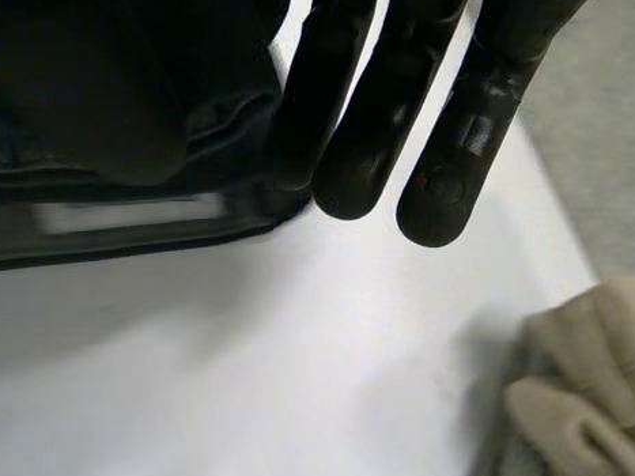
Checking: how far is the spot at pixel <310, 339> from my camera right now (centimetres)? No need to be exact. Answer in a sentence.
Looking through the camera, the spot at pixel <310, 339> is about 23 centimetres away.
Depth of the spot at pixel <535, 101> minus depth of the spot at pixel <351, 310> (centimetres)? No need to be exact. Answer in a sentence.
Along the optical axis, the spot at pixel <535, 101> is offset behind the spot at pixel <351, 310> by 34 centimetres.
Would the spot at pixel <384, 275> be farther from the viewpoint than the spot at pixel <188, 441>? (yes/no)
Yes.
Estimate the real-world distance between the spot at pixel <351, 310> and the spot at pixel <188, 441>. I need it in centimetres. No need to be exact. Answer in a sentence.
Measured in 3D, the distance from the spot at pixel <351, 310> to the spot at pixel <188, 441> is 11 centimetres.
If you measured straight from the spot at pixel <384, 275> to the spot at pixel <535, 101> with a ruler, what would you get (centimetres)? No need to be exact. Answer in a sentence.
The distance separating the spot at pixel <384, 275> and the spot at pixel <535, 101> is roughly 40 centimetres.
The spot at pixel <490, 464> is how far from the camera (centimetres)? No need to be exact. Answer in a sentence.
The range from the camera to the spot at pixel <490, 464> is 28 centimetres.
